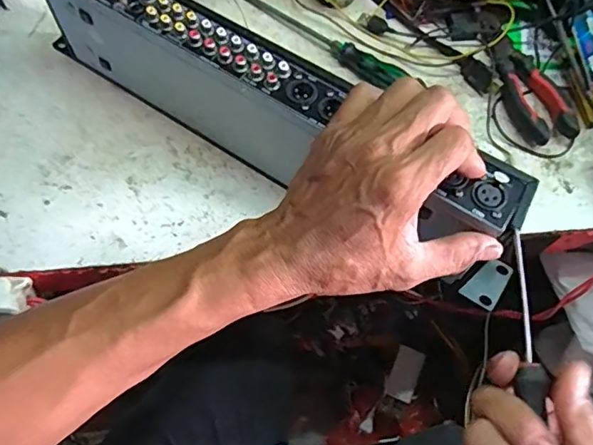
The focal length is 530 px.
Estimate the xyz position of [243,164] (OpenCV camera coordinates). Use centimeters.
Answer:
(-4.8, -5.3, 48.4)

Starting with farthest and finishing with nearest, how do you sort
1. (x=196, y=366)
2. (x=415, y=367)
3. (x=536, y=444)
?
1. (x=415, y=367)
2. (x=196, y=366)
3. (x=536, y=444)

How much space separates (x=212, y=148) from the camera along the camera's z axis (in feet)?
1.595

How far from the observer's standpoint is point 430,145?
0.306 meters

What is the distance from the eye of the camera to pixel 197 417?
22.10 inches

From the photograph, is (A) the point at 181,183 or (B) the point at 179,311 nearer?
(B) the point at 179,311

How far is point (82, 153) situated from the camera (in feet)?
1.566

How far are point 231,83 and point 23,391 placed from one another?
0.241m

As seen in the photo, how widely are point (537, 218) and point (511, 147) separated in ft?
0.238

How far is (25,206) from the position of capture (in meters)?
0.455

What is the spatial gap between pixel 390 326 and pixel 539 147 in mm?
430

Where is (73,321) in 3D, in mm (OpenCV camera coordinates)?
(-131, 58, 312)

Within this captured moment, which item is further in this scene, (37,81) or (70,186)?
(37,81)

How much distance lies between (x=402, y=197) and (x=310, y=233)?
0.058 meters

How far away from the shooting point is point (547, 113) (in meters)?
0.505

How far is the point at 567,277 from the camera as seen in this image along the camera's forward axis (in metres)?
0.522

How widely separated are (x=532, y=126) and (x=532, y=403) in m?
0.284

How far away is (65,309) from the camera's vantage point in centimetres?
32.3

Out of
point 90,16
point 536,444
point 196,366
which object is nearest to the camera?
point 536,444

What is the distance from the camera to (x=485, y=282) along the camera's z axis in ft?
1.423

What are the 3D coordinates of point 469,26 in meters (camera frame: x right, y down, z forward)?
(0.175, -0.199, 0.543)

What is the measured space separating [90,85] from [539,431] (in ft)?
1.518

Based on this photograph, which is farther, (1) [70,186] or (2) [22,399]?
(1) [70,186]
